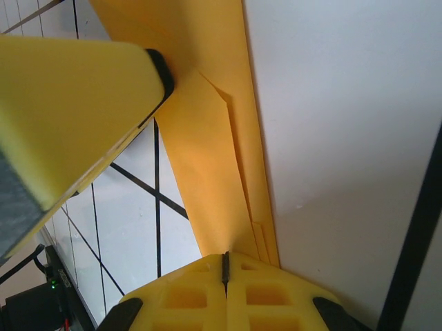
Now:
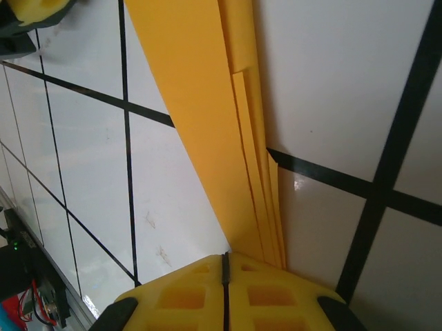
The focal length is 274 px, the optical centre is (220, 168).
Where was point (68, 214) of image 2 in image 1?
[102, 268]
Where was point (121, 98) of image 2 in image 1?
[154, 188]
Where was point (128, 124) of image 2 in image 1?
[159, 208]
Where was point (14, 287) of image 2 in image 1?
[49, 326]
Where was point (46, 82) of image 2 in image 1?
hidden
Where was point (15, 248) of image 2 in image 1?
[52, 287]
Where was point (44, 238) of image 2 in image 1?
[78, 278]
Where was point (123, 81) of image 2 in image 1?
[155, 175]
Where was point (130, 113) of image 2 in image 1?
[160, 202]
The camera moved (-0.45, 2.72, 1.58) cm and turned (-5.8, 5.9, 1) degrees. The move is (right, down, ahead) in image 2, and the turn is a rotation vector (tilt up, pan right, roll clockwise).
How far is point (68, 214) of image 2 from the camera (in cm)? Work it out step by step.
Match in image 1: (102, 268)
Lens distortion: small
Without the rotation = (102, 268) rotated by (5.8, -5.9, -1) degrees = (73, 244)
Disparity in y = 244 - 214 = 30 px
Pixels from centre = 244 - 168 = 76 px
Depth = (focal length * move down - pixels from centre * move ahead) / disparity = (274 * 2.72 - 76 * 1.58) / 30 = (745.28 - 120.08) / 30 = 625.2 / 30 = 20.8 cm
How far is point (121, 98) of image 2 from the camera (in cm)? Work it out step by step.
Match in image 1: (154, 188)
Lens distortion: small
Without the rotation = (154, 188) rotated by (5.8, -5.9, -1) degrees = (124, 162)
Disparity in y = 162 - 98 = 64 px
Pixels from centre = 162 - 168 = -6 px
Depth = (focal length * move down - pixels from centre * move ahead) / disparity = (274 * 2.72 - (-6) * 1.58) / 64 = (745.28 - (-9.48)) / 64 = 754.76 / 64 = 11.8 cm
